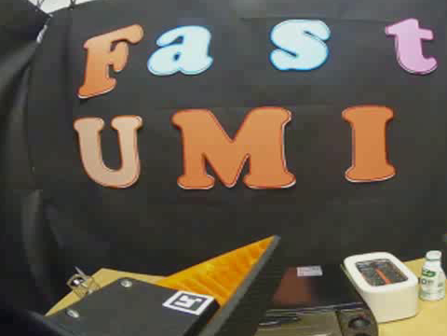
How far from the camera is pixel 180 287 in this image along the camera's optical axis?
0.360 ft

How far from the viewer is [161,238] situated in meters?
0.984

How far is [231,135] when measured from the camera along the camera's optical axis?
0.906 m

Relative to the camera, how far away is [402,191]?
0.826 metres

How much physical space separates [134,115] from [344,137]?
673 millimetres

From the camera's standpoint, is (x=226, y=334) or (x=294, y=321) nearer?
(x=226, y=334)

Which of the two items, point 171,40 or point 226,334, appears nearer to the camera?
point 226,334

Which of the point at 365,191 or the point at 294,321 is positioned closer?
the point at 294,321

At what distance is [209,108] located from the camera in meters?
0.910

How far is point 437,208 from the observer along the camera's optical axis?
0.810 m

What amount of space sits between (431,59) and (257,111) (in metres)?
0.625

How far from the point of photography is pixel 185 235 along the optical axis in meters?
0.965

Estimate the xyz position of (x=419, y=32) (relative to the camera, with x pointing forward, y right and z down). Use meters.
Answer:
(0.780, 0.627, -0.540)

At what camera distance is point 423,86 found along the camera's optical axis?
79.1 cm

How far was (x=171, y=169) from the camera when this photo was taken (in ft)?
3.121

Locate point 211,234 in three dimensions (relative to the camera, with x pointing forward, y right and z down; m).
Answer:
(0.946, -0.049, 0.230)

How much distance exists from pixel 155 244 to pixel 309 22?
961 millimetres

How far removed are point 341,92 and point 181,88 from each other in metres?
0.498

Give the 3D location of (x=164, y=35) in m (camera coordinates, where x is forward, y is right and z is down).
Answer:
(0.934, -0.239, -0.473)

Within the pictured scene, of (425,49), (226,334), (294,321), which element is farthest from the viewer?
(425,49)

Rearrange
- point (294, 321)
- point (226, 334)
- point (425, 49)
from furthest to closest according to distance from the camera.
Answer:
point (425, 49) > point (294, 321) > point (226, 334)

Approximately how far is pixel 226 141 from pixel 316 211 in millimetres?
355

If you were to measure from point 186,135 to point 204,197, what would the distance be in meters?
0.213
